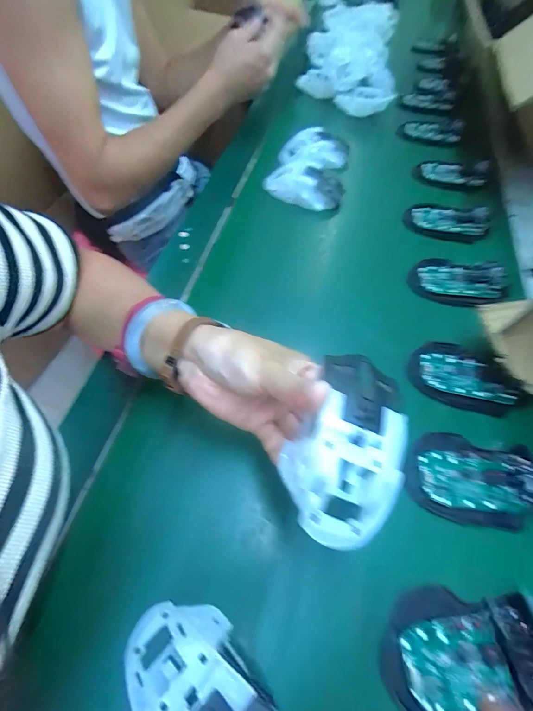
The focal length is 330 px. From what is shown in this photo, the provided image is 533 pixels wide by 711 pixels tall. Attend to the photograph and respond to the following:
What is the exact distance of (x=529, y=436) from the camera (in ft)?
1.00

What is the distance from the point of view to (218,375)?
224 mm

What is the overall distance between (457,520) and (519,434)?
10.5 cm

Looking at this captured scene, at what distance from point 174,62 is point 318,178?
0.44 m

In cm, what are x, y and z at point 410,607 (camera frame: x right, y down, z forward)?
(10.7, 18.7, 24.6)

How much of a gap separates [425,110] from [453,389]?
0.63m

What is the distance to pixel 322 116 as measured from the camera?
699 mm

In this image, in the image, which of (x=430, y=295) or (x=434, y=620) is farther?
(x=430, y=295)

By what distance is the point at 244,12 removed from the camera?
497 millimetres

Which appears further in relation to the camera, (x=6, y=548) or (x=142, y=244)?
(x=142, y=244)

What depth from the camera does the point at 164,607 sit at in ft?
0.76

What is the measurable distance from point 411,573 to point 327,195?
0.47 meters

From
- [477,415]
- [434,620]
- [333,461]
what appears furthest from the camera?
[477,415]

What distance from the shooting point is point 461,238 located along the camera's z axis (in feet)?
1.54

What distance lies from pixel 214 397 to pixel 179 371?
33 millimetres

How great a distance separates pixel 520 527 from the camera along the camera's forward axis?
27.0cm

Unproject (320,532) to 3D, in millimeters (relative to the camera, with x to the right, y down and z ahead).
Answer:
(29, 96, 180)

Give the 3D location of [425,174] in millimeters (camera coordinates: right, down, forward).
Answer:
(254, -288, 531)

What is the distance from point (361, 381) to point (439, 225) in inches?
15.04

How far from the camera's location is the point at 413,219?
1.575ft

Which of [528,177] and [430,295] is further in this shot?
[528,177]

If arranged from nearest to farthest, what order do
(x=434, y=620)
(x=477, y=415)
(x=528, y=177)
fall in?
1. (x=434, y=620)
2. (x=477, y=415)
3. (x=528, y=177)

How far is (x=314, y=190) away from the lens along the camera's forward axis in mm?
472
